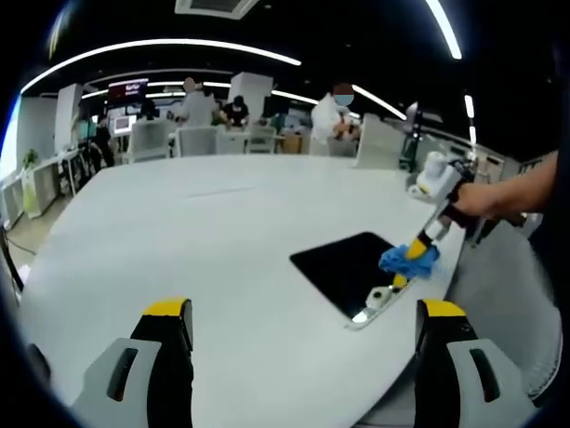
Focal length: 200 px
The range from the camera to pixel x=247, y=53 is 366.1 centimeters.
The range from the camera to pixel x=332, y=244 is 38.4 centimeters.
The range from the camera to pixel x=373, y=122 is 113.4 centimeters.
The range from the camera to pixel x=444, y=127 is 359.8 centimeters.
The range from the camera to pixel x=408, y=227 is 51.0 centimeters.
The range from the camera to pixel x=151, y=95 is 361.8 centimeters.
